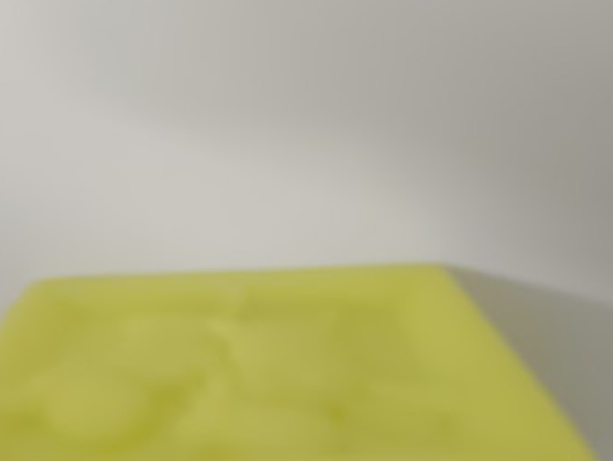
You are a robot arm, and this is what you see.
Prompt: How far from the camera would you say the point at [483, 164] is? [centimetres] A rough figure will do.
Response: Approximately 11 cm

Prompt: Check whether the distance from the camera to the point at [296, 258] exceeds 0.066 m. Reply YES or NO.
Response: YES

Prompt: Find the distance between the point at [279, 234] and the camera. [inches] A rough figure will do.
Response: Approximately 4 in

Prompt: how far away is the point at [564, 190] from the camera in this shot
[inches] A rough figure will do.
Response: Approximately 4 in

